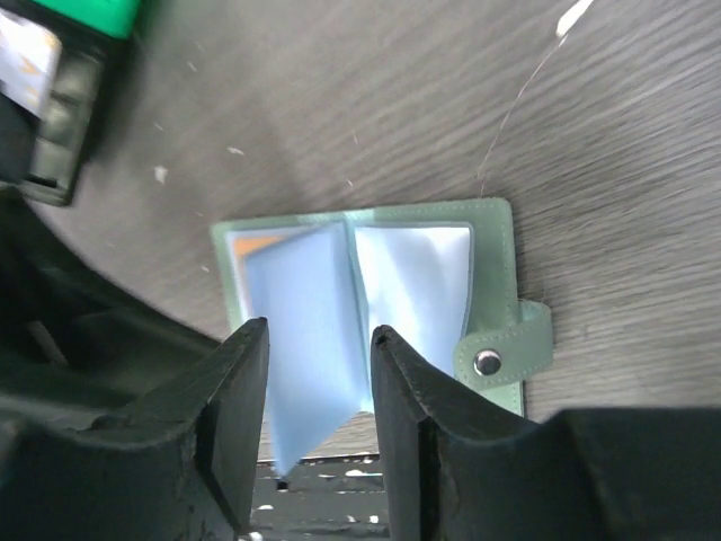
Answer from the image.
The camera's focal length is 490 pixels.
From the fingertips, the distance to the holder near (492,271) comes to 0.09 m.
Ignoring sideways offset, the raised leaf near (306,316) is ahead of the fingertips along the gripper's pointing direction by 0.04 m.
